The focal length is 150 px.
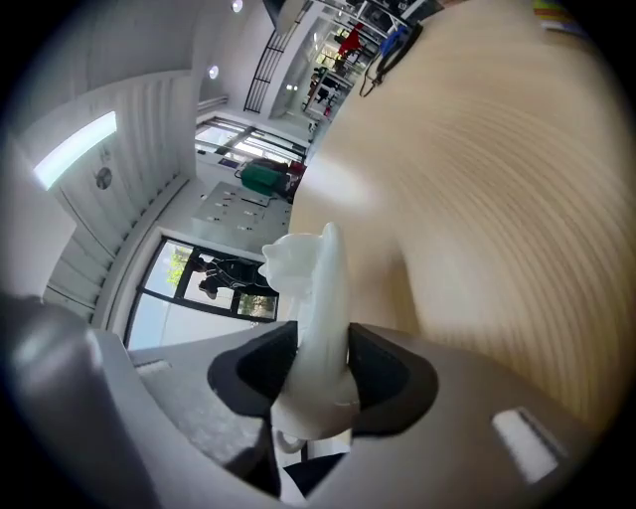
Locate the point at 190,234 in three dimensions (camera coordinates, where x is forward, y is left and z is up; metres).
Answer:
(1.740, 1.867, 0.237)

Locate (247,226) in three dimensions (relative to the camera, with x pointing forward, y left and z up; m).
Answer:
(1.839, 0.964, 0.321)

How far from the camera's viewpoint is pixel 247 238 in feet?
6.08

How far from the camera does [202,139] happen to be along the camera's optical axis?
2976mm

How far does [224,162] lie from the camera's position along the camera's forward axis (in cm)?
264.2

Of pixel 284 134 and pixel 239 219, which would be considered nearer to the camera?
pixel 239 219

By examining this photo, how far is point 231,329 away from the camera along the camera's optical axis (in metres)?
1.73

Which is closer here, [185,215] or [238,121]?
[185,215]

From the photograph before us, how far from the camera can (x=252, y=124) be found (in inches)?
161.16

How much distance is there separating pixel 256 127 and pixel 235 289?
18.488 feet

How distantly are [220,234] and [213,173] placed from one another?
5.383 ft

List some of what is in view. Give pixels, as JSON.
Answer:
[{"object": "soap dish", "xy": [316, 289]}]

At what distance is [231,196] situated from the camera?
1913 mm

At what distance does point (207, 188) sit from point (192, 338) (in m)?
2.41

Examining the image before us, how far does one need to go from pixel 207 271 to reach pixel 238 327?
0.89 meters

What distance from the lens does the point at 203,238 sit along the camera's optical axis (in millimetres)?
1833

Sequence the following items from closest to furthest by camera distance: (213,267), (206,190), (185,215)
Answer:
1. (213,267)
2. (185,215)
3. (206,190)

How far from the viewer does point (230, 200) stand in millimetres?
1874
